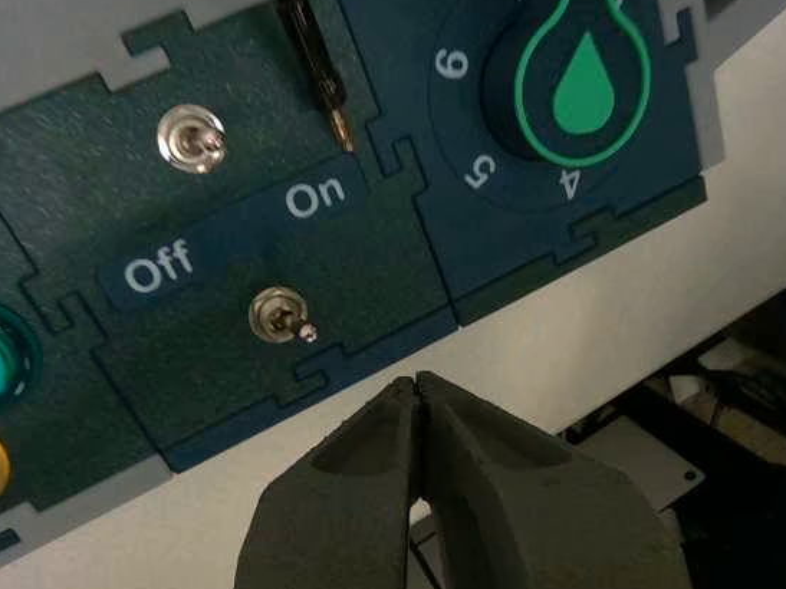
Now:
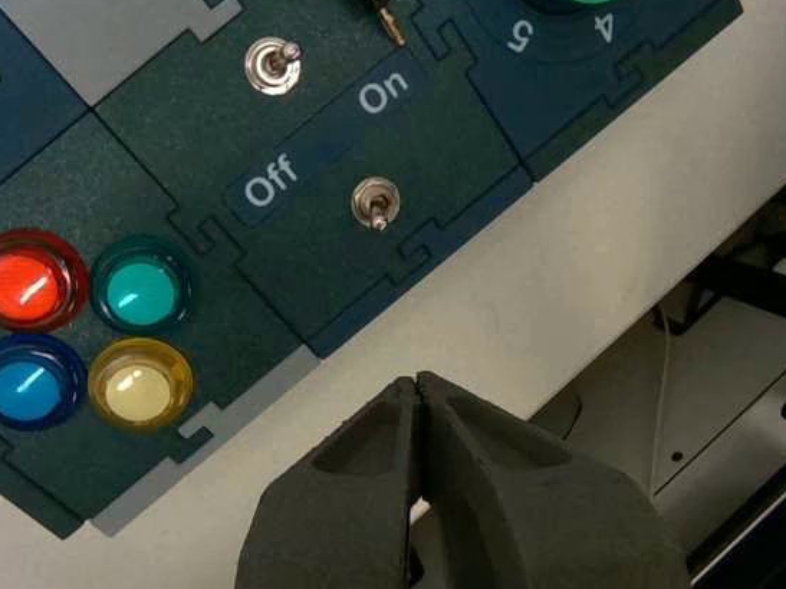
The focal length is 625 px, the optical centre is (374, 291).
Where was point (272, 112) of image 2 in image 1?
[178, 190]
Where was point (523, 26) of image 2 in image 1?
[485, 162]
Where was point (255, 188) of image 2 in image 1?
[138, 271]
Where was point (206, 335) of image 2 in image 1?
[36, 426]
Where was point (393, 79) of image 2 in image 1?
[329, 185]
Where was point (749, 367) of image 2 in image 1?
hidden
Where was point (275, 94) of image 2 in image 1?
[187, 171]
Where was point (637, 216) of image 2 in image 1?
[555, 352]
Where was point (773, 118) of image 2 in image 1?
[704, 285]
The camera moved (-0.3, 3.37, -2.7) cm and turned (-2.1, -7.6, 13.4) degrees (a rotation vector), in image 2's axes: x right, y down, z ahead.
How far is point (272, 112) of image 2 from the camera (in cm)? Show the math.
Match in image 1: (178, 190)
Lens distortion: small
With the camera's turn undone = (178, 190) rotated by (2.1, 7.6, -13.4) degrees = (245, 208)
Parallax in y = 208 - 112 = 96 px
Pixels from centre = 208 - 291 = -83 px
Depth = (focal length × move down - pixels from centre × move ahead) / parallax = (625 × 3.37 - (-83) × (-2.7)) / 96 = (2106.25 - 224.1) / 96 = 1882.15 / 96 = 19.6 cm
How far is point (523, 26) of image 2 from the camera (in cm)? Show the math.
Match in image 1: (485, 162)
Lens distortion: small
With the camera's turn undone = (485, 162) rotated by (2.1, 7.6, -13.4) degrees = (536, 101)
Parallax in y = 101 - 26 = 75 px
Pixels from centre = 101 - 291 = -190 px
Depth = (focal length × move down - pixels from centre × move ahead) / parallax = (625 × 3.37 - (-190) × (-2.7)) / 75 = (2106.25 - 513) / 75 = 1593.25 / 75 = 21.2 cm
